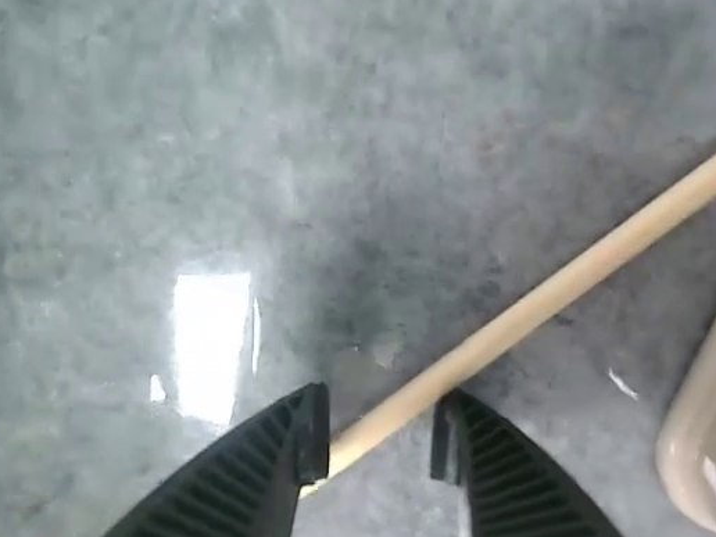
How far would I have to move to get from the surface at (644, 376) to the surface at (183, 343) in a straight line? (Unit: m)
0.084 m
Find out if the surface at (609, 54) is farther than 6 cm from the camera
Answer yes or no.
yes
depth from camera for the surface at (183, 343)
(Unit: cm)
11.6 cm
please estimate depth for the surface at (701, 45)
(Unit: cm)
9.5 cm
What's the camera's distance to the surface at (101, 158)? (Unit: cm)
10.7 cm
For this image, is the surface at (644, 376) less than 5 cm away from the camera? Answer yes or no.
no
